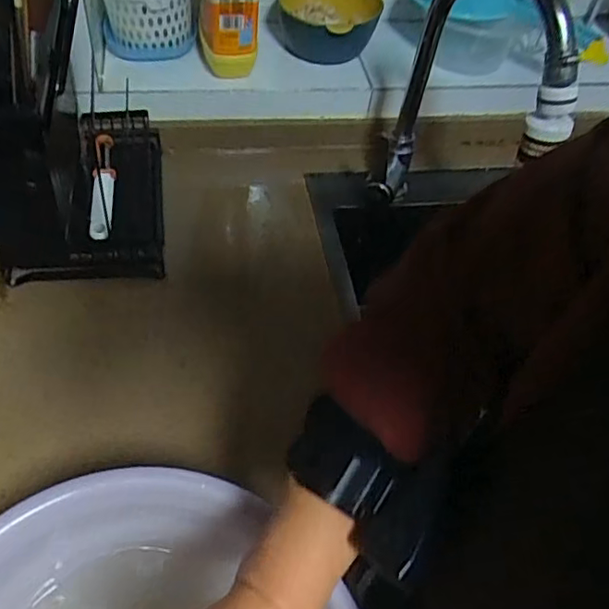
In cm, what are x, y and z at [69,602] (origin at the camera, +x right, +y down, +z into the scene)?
(-17.9, 22.7, 44.2)

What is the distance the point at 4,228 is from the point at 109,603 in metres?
0.390

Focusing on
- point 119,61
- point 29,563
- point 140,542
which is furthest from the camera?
point 119,61

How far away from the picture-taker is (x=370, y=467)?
0.332 metres

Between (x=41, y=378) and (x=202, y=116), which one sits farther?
(x=202, y=116)

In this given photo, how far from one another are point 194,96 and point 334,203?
0.248 meters

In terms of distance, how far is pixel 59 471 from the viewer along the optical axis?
0.551 m

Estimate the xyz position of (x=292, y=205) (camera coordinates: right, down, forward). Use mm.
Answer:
(-18, -135, 815)

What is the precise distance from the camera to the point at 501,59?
91.7 cm

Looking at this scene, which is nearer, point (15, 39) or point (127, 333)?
point (15, 39)

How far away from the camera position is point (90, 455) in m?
0.562

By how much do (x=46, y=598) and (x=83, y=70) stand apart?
61.9 cm

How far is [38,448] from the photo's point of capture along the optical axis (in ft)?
1.821

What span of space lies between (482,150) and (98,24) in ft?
1.975

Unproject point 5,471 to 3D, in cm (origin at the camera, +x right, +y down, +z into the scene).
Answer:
(-28.1, 15.7, 53.8)

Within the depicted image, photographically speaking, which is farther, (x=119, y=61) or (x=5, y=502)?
(x=119, y=61)

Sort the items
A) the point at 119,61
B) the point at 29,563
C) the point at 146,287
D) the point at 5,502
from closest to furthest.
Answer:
the point at 29,563
the point at 5,502
the point at 146,287
the point at 119,61

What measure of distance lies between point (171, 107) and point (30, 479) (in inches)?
20.77

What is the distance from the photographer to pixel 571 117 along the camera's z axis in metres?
0.604

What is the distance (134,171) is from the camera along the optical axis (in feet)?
2.789

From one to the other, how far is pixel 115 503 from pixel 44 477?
6.02 inches

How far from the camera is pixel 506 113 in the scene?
3.155ft

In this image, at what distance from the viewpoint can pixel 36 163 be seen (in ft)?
1.818
